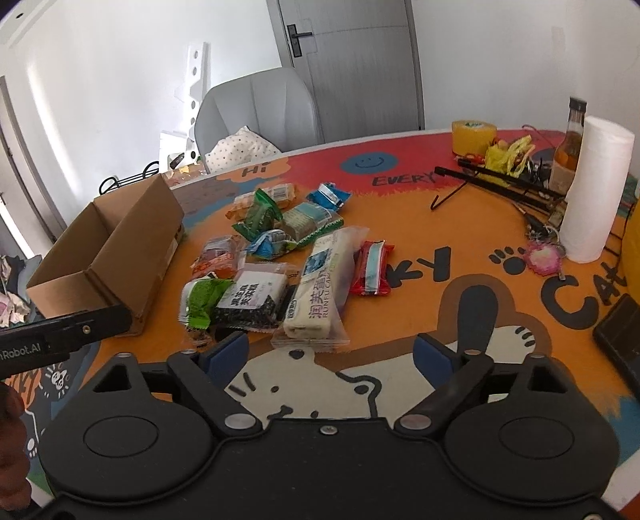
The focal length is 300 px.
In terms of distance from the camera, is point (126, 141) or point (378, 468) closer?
point (378, 468)

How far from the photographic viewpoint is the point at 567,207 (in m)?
0.235

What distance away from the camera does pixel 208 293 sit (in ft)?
0.810

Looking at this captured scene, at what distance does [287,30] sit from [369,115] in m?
0.816

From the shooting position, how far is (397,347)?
0.220 meters

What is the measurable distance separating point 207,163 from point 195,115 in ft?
3.373

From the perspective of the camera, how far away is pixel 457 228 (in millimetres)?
310

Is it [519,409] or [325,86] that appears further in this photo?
[325,86]

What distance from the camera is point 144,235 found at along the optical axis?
298mm

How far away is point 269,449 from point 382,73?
2.077 metres

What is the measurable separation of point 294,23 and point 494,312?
1.964 m

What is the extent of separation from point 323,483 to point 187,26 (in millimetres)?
2230

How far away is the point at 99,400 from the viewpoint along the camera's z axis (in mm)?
51

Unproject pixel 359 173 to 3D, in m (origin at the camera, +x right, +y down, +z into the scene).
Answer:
(0.047, -0.140, 0.448)

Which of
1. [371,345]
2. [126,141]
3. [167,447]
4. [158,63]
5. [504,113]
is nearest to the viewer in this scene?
[167,447]

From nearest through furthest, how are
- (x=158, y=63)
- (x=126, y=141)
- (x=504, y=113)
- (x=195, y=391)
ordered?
(x=195, y=391) → (x=504, y=113) → (x=158, y=63) → (x=126, y=141)

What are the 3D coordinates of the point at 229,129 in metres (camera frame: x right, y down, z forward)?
(-0.381, -0.516, 1.022)

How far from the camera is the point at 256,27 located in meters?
1.392

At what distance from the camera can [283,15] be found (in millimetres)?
1354

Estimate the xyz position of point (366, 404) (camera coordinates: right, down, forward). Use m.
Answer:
(0.026, 0.097, 0.191)

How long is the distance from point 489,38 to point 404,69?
3.235 ft

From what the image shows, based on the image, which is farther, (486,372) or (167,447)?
(486,372)

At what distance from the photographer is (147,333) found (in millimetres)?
276
